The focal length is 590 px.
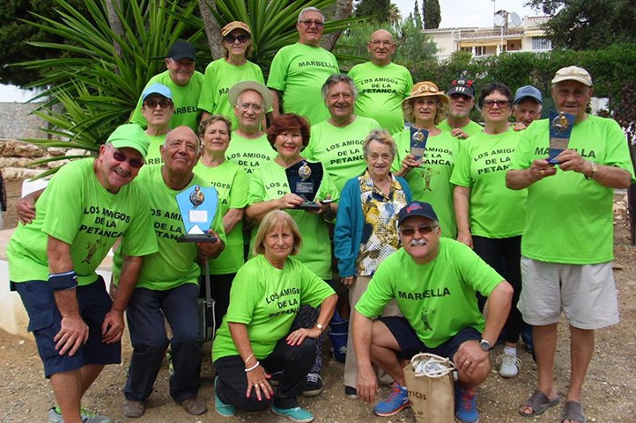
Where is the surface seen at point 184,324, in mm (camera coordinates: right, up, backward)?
(-839, -714, -3711)

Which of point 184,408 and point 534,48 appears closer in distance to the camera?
point 184,408

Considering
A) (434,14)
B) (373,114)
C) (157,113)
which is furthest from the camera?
(434,14)

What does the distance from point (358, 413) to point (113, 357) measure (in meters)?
1.58

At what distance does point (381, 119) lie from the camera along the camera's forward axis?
5109mm

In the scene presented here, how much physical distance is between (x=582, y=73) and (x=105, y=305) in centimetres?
315

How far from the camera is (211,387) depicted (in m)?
4.19

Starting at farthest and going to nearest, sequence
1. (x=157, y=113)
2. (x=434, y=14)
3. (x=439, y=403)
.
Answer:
(x=434, y=14)
(x=157, y=113)
(x=439, y=403)

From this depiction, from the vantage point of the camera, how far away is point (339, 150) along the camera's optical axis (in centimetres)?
438

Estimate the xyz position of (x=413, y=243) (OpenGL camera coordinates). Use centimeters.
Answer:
(56, -19, -345)

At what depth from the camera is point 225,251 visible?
4121 mm

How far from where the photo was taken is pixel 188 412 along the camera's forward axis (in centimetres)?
382

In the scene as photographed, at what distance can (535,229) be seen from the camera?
3.66 m

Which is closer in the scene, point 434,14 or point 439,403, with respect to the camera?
point 439,403

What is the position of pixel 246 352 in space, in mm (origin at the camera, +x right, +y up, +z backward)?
(-430, -844, -3535)

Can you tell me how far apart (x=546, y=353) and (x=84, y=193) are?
2946 millimetres

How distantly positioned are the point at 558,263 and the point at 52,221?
2904 millimetres

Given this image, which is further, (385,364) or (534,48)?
(534,48)

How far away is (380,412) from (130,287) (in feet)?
5.73

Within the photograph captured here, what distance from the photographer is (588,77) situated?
3389 mm

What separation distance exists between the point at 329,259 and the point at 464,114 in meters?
1.69

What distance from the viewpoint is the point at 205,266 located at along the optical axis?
3.95 metres

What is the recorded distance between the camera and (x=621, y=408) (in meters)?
3.81
